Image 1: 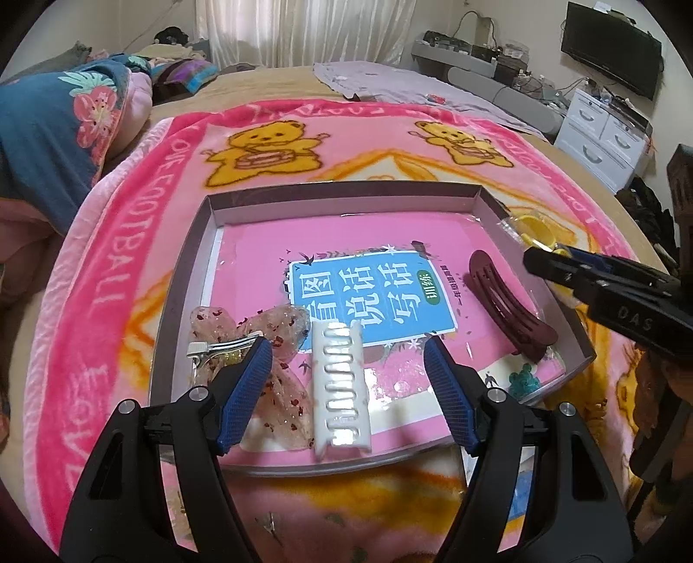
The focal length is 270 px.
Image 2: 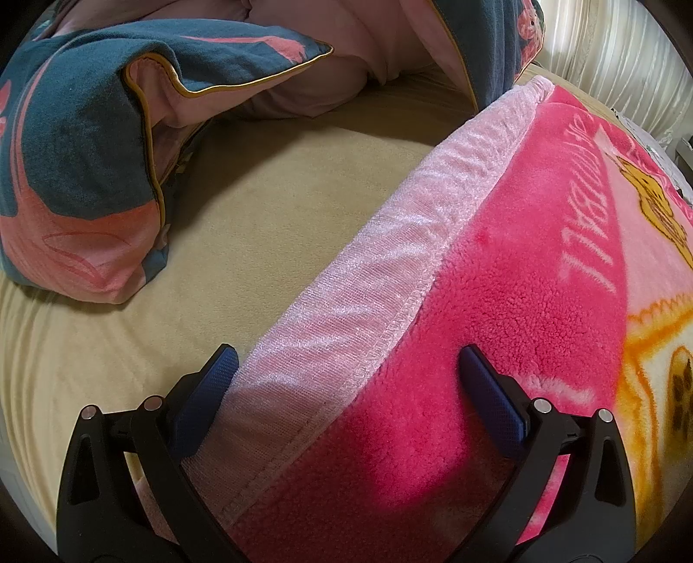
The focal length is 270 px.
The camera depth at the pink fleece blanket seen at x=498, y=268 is 109 mm.
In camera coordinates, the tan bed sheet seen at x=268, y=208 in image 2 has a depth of 150 mm.
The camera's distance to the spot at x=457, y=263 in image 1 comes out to 234 mm.
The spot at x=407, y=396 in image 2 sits 81 mm from the camera.
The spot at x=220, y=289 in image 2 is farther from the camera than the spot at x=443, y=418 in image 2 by 43 mm.
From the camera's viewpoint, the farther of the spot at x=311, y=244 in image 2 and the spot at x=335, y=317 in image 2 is the spot at x=311, y=244 in image 2.
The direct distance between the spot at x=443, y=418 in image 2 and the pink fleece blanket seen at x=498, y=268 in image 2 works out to 71 mm.
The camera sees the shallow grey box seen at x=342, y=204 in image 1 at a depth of 262 mm.
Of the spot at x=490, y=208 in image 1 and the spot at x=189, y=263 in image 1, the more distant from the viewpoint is the spot at x=490, y=208 in image 1.
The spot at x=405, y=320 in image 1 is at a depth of 191 mm.
